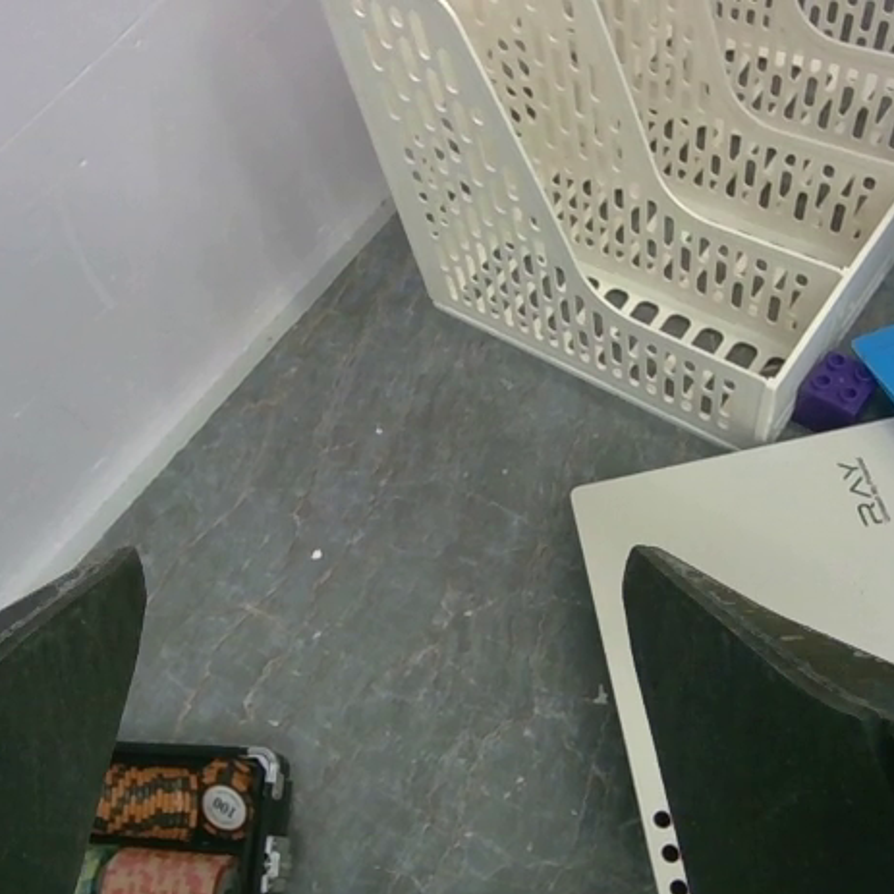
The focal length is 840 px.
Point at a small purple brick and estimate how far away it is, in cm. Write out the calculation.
Pixel: (838, 387)
Edges: (812, 429), (854, 360)
Apparent size = √((854 - 812)² + (429 - 360)²) = 81 px
Physical size ≈ 4.5 cm
Distance = focal length · physical size / apparent size = 840 · 4.5 / 81 = 46.7 cm
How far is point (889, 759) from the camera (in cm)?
7.1
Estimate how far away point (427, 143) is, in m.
0.461
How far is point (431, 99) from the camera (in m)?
0.426
